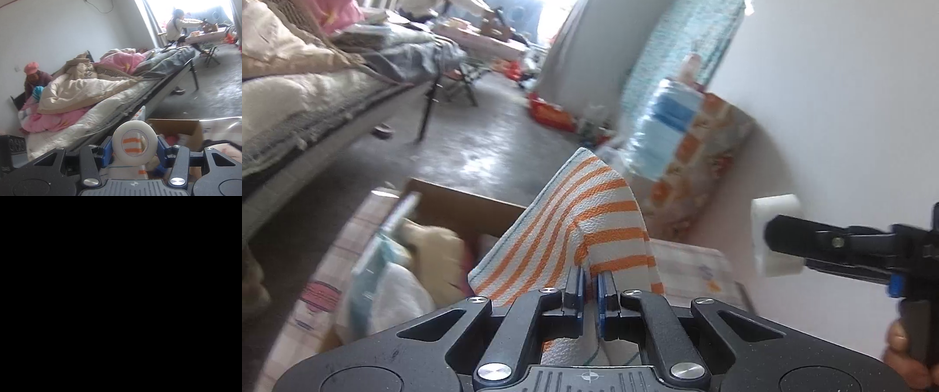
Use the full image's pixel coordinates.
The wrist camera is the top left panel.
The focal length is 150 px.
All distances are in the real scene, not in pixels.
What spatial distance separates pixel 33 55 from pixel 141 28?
7.732 feet

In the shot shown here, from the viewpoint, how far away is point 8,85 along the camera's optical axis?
1968 millimetres

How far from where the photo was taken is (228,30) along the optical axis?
84.25 inches

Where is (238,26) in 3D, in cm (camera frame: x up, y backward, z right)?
(122.8, -164.8, 188.5)

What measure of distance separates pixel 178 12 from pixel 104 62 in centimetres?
213.7

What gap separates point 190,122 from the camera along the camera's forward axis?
1.360 ft

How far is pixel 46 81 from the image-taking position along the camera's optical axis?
1.65 meters

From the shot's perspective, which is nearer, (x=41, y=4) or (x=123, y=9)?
(x=41, y=4)

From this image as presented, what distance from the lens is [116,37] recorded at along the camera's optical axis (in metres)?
3.23

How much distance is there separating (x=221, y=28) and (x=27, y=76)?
3.19 m

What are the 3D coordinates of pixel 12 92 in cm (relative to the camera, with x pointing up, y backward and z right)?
(10.3, -201.5, -183.3)

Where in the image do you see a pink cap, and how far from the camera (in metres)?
[31, 67], 1.484 metres

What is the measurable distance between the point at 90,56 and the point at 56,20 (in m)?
1.03

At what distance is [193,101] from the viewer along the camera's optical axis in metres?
1.40

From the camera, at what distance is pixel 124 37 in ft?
11.02

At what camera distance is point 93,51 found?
2913 millimetres

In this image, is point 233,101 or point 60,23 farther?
point 60,23

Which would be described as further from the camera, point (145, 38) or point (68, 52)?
point (145, 38)
